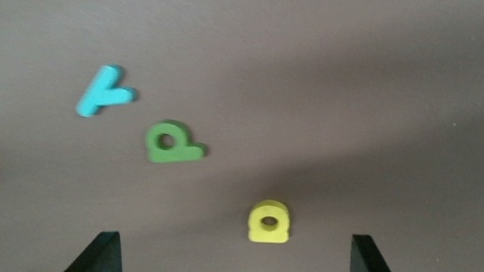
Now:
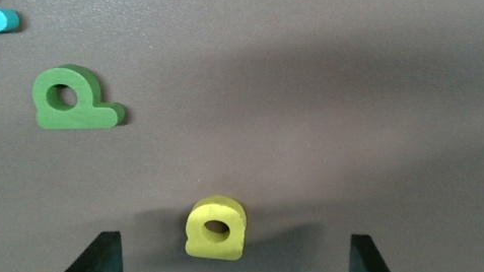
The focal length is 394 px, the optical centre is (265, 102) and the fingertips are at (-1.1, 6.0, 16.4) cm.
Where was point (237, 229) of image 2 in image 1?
[284, 222]
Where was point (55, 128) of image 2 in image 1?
[161, 162]
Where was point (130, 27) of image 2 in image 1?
[205, 91]
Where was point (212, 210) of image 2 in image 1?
[265, 210]
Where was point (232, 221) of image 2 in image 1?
[280, 216]
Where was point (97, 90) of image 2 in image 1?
[187, 135]
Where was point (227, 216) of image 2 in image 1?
[276, 213]
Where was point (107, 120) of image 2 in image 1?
[194, 154]
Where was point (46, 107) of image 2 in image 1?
[154, 148]
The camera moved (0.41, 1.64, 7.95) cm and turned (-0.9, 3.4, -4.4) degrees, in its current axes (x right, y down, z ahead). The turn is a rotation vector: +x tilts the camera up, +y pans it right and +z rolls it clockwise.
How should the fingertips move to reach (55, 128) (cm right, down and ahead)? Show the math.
Same point in image 1: (161, 162)
Lens distortion: small
Corrected for the turn = (161, 162) rotated by (0.9, -3.4, 4.4) degrees = (132, 148)
Parallax in x = 132 - 55 = 77 px
Pixels from centre = 132 - 265 = -133 px
Depth = (focal length · move right - pixels from centre · move ahead) / parallax = (394 · 0.41 - (-133) · 7.95) / 77 = (161.54 - (-1057.35)) / 77 = 1218.89 / 77 = 15.8 cm
Right of the camera = (x - centre x) · depth / focal length = (55 - 265) · 15.8 / 394 = -8.4 cm
Down from the camera = (y - centre y) · depth / focal length = (128 - 102) · 15.8 / 394 = 1.0 cm
From the fingertips = (right, down, depth) - fingertips = (-8.4, 1.0, 15.8) - (-1.1, 6.0, 16.4) = (-7.3, -5.0, -0.6) cm
Would the fingertips close on that exact spot? no
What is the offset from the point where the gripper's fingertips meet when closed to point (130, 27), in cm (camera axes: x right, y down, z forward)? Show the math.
Same point in image 1: (205, 91)
Lens distortion: small
Corrected for the turn = (205, 91) rotated by (0.9, -3.4, 4.4) degrees = (182, 79)
Parallax in x = 182 - 130 = 52 px
Pixels from centre = 182 - 265 = -83 px
Depth = (focal length · move right - pixels from centre · move ahead) / parallax = (394 · 0.41 - (-83) · 7.95) / 52 = (161.54 - (-659.85)) / 52 = 821.39 / 52 = 15.8 cm
Right of the camera = (x - centre x) · depth / focal length = (130 - 265) · 15.8 / 394 = -5.4 cm
Down from the camera = (y - centre y) · depth / focal length = (27 - 102) · 15.8 / 394 = -3.0 cm
From the fingertips = (right, down, depth) - fingertips = (-5.4, -3.0, 15.8) - (-1.1, 6.0, 16.4) = (-4.3, -9.0, -0.6) cm
Would the fingertips close on that exact spot? no
